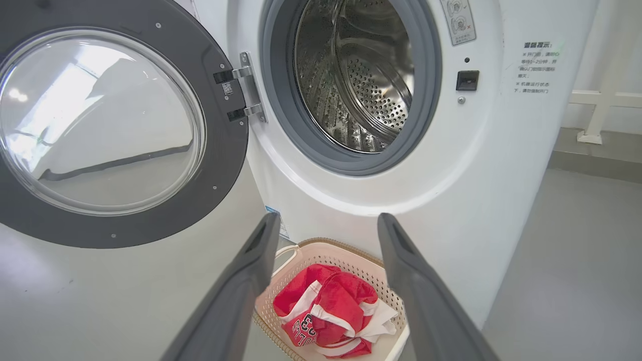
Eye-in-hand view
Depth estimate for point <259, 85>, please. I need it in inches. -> 20.8
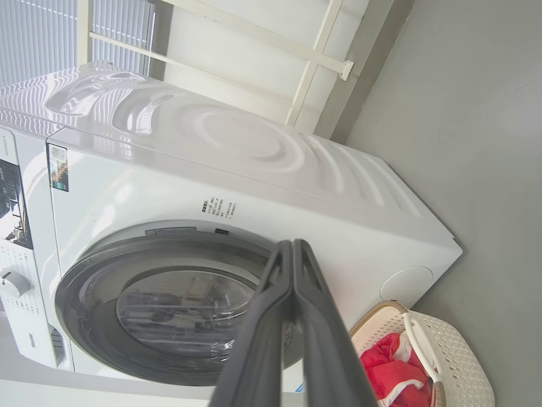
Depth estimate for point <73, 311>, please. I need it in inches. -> 18.3
